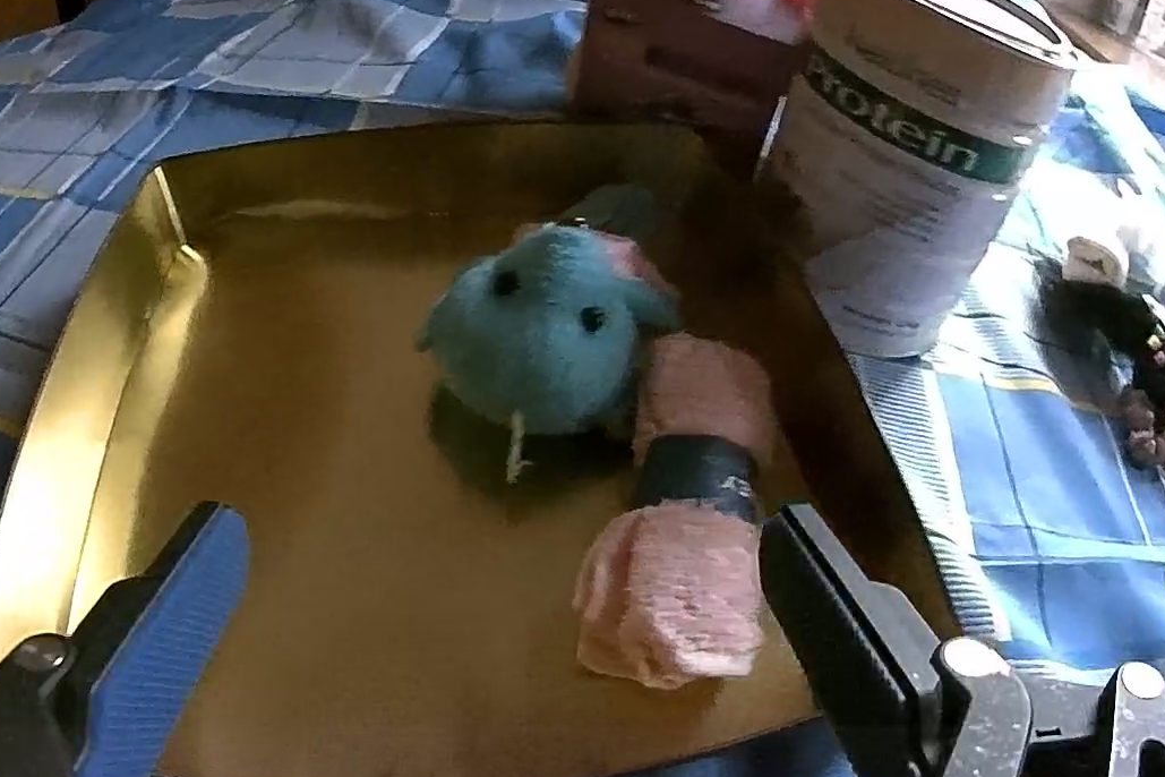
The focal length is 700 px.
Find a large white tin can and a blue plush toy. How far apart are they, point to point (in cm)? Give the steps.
Large white tin can: at (926, 95), depth ≈ 21.4 cm
Blue plush toy: at (537, 335), depth ≈ 21.9 cm
Gap in the image plane ≈ 17.1 cm
Depth gap = 21.9 − 21.4 = 0.5 cm
Total distance = √(gap in the image plane² + depth gap²) = √(17.1² + 0.5²) = 17.1 cm
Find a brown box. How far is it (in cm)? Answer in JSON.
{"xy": [680, 44], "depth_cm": 29.9}
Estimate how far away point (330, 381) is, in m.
0.27
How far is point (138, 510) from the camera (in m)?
0.23
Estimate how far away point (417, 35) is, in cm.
51.3
